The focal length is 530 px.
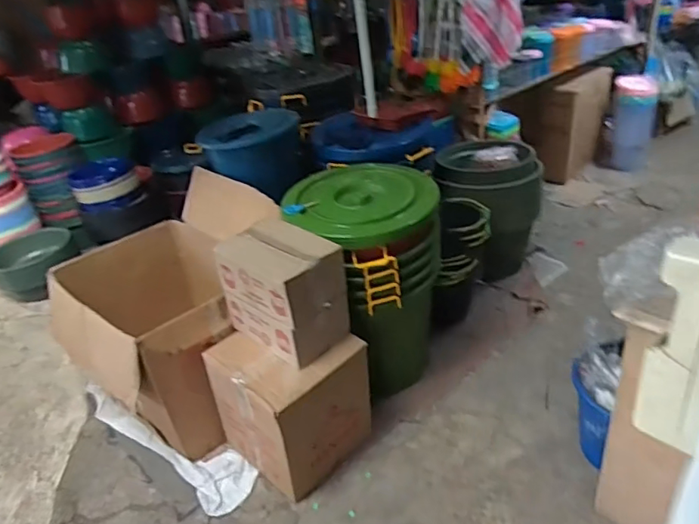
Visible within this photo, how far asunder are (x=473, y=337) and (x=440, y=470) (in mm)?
565

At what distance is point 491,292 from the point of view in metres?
2.176

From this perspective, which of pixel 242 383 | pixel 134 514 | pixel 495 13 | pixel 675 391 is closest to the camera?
pixel 675 391

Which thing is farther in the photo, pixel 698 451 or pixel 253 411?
pixel 253 411

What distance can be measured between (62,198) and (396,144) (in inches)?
63.53

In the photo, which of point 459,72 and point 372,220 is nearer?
point 372,220

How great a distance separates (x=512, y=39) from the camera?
6.776 feet

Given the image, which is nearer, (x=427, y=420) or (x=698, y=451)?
(x=698, y=451)

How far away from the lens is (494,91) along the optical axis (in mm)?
2367

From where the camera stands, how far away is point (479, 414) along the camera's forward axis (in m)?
1.718

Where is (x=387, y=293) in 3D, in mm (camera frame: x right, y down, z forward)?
(111, 91, 1548)

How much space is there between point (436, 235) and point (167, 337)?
841mm

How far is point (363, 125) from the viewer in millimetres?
1998

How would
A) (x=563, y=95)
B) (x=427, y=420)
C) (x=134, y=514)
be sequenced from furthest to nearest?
(x=563, y=95)
(x=427, y=420)
(x=134, y=514)

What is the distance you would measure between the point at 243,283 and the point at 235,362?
23.4 centimetres

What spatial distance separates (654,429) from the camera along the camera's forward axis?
0.465 meters

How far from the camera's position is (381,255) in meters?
1.460

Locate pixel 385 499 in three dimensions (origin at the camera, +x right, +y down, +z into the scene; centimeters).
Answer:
(10.4, 69.1, 155.1)

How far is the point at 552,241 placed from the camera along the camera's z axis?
2.411m

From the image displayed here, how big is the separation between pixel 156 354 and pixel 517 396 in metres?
1.131

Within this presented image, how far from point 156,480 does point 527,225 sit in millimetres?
1685

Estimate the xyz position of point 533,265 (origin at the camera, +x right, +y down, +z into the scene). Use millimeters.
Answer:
(816, 15, 2324)

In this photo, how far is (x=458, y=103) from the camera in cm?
234.4
